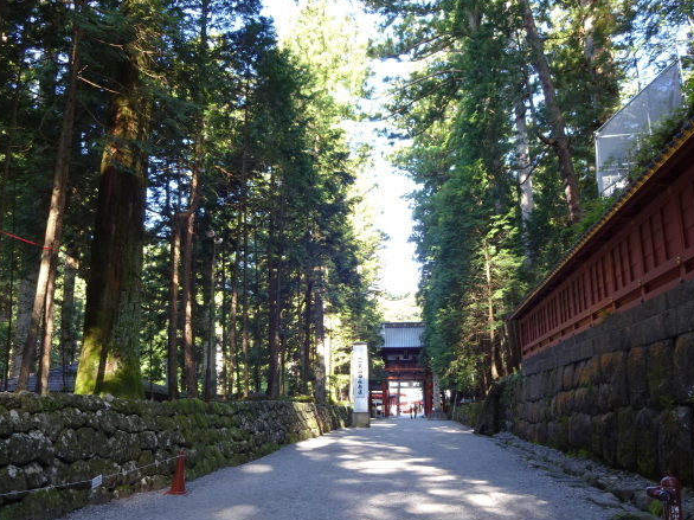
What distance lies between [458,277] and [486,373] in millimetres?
4620

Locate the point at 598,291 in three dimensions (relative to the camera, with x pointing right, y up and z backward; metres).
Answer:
(3.86, -0.49, -8.42)

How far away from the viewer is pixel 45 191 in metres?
8.76

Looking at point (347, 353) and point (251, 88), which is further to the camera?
point (347, 353)

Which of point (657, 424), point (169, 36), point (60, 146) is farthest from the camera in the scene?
point (169, 36)

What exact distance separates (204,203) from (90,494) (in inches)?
353

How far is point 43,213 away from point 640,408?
35.3 feet

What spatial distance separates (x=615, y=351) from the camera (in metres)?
7.15

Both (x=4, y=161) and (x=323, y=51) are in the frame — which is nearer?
(x=4, y=161)

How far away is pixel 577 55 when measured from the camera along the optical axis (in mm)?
14506

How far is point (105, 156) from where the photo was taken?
769cm

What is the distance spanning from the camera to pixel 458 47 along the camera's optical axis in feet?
71.2

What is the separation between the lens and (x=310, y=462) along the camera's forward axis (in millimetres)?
9267

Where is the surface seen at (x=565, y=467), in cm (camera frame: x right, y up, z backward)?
(304, -288, -757)

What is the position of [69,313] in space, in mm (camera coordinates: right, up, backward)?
(-6260, -1202, -12289)

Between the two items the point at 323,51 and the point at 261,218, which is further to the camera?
the point at 323,51

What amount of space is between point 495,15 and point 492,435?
11.3 meters

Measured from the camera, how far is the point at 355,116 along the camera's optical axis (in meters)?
23.2

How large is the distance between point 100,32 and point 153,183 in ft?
21.4

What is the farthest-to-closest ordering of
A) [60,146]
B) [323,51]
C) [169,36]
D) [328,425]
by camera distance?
[323,51], [328,425], [169,36], [60,146]

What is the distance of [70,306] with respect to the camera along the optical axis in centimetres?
1260

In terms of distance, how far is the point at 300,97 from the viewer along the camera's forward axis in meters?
14.2

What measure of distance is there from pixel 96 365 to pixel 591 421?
22.3ft
